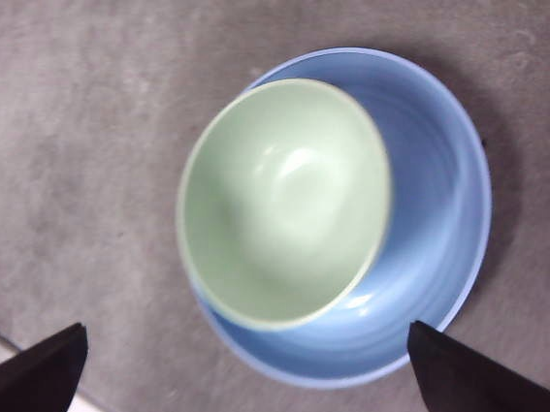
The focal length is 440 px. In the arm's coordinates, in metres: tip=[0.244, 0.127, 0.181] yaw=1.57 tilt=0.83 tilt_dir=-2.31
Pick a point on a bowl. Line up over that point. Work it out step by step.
Bowl: at (283, 202)
Going straight down, the gripper lands at: (426, 320)
Error right in the picture ~ -0.085 m
Error up in the picture ~ 0.076 m
Picture right, in the arm's axes = (cos(yaw), sin(yaw)) = (cos(1.57), sin(1.57)) = (0.001, 1.000)
Picture up, in the arm's axes = (-sin(yaw), cos(yaw)) = (-1.000, 0.001)
Move = error right * picture right + error up * picture up = -0.085 * (0.001, 1.000) + 0.076 * (-1.000, 0.001) = (-0.076, -0.085) m
Goal = tip + move = (0.244, 0.127) + (-0.076, -0.085) = (0.168, 0.042) m
Distance to move = sqrt((-0.076)**2 + (-0.085)**2) = 0.114 m
Lined up to begin with (within 0.02 m)? 0.114 >= 0.02, so no
